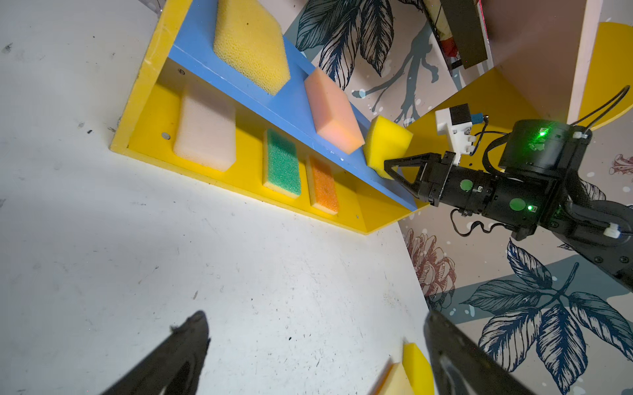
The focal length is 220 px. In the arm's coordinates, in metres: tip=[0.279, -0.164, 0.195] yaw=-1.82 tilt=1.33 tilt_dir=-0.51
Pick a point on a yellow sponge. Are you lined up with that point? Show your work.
Yellow sponge: at (387, 140)
Where the gripper would land if lowered straight down: (155, 370)
Offset right in the image ≈ 0.168 m
Offset up in the image ≈ 0.287 m
Image right, in the arm's axes = (cos(yaw), sin(yaw)) = (cos(-1.82), sin(-1.82)) = (-0.247, -0.969)
Image up, in the arm's axes = (-sin(yaw), cos(yaw)) = (0.969, -0.247)
Move = offset right × image right + offset up × image up = 0.168 × (-0.247, -0.969) + 0.287 × (0.969, -0.247) = (0.237, -0.234) m
Goal = tip + move = (0.279, -0.164) + (0.237, -0.234) = (0.516, -0.398) m
Length of the move = √(0.237² + (-0.234)²) = 0.333 m
Lined up (within 0.02 m)? 0.333 ≥ 0.02, so no
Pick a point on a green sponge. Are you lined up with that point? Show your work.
Green sponge: at (282, 180)
Where the gripper would land if lowered straight down: (155, 370)
Offset right in the image ≈ 0.075 m
Offset up in the image ≈ 0.243 m
Image right, in the arm's axes = (cos(yaw), sin(yaw)) = (cos(-1.82), sin(-1.82)) = (-0.247, -0.969)
Image up, in the arm's axes = (-sin(yaw), cos(yaw)) = (0.969, -0.247)
Move = offset right × image right + offset up × image up = 0.075 × (-0.247, -0.969) + 0.243 × (0.969, -0.247) = (0.217, -0.133) m
Goal = tip + move = (0.279, -0.164) + (0.217, -0.133) = (0.496, -0.297) m
Length of the move = √(0.217² + (-0.133)²) = 0.255 m
Lined up (within 0.02 m)? 0.255 ≥ 0.02, so no
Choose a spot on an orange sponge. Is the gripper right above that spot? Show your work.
Orange sponge: at (330, 107)
Where the gripper would land if lowered straight down: (155, 370)
Offset right in the image ≈ 0.037 m
Offset up in the image ≈ 0.234 m
Image right, in the arm's axes = (cos(yaw), sin(yaw)) = (cos(-1.82), sin(-1.82)) = (-0.247, -0.969)
Image up, in the arm's axes = (-sin(yaw), cos(yaw)) = (0.969, -0.247)
Move = offset right × image right + offset up × image up = 0.037 × (-0.247, -0.969) + 0.234 × (0.969, -0.247) = (0.218, -0.094) m
Goal = tip + move = (0.279, -0.164) + (0.218, -0.094) = (0.497, -0.258) m
Length of the move = √(0.218² + (-0.094)²) = 0.237 m
Lined up (within 0.02 m)? 0.237 ≥ 0.02, so no
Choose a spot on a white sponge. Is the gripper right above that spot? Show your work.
White sponge: at (205, 137)
Where the gripper would land if lowered straight down: (155, 370)
Offset right in the image ≈ -0.053 m (as if seen from straight overhead; perspective puts the point's pixel right of the landing spot)
Offset up in the image ≈ 0.219 m
Image right, in the arm's axes = (cos(yaw), sin(yaw)) = (cos(-1.82), sin(-1.82)) = (-0.247, -0.969)
Image up, in the arm's axes = (-sin(yaw), cos(yaw)) = (0.969, -0.247)
Move = offset right × image right + offset up × image up = -0.053 × (-0.247, -0.969) + 0.219 × (0.969, -0.247) = (0.225, -0.003) m
Goal = tip + move = (0.279, -0.164) + (0.225, -0.003) = (0.504, -0.167) m
Length of the move = √(0.225² + (-0.003)²) = 0.225 m
Lined up (within 0.02 m)? 0.225 ≥ 0.02, so no
